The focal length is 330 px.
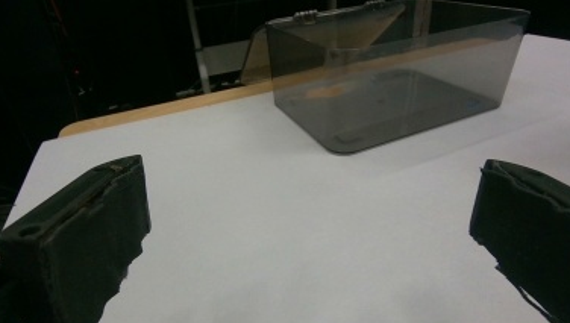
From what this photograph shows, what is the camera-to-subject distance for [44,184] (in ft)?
1.011

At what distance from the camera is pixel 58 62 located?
4.230ft

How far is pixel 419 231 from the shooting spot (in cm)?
22.7

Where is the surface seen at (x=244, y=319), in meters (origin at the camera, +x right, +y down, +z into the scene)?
(-0.022, 0.087, 0.182)

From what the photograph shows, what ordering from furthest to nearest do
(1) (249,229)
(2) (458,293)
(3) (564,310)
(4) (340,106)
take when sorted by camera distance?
(4) (340,106), (1) (249,229), (2) (458,293), (3) (564,310)

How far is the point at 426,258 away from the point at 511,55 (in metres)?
0.254

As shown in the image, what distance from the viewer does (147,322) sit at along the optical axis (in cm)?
18.4

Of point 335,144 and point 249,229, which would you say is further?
point 335,144

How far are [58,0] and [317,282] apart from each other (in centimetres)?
192.7

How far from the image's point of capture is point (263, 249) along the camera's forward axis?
0.224 m

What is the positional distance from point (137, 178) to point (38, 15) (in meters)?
1.537

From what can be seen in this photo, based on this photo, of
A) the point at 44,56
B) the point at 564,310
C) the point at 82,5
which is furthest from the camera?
the point at 82,5

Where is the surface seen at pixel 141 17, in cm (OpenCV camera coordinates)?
(-65.9, -66.3, 148.7)

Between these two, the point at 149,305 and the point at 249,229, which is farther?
the point at 249,229

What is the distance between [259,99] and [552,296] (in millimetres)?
401

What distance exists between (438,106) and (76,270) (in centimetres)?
33.9

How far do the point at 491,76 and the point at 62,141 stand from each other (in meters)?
0.480

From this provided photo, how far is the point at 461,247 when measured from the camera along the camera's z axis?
21.3 centimetres

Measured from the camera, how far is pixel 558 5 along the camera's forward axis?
103.5 centimetres

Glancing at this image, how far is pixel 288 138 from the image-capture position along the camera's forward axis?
34.7 cm

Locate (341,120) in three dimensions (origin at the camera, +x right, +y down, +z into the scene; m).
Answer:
(0.050, -0.036, 0.294)

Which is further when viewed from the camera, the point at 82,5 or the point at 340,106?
the point at 82,5

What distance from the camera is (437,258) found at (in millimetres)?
207
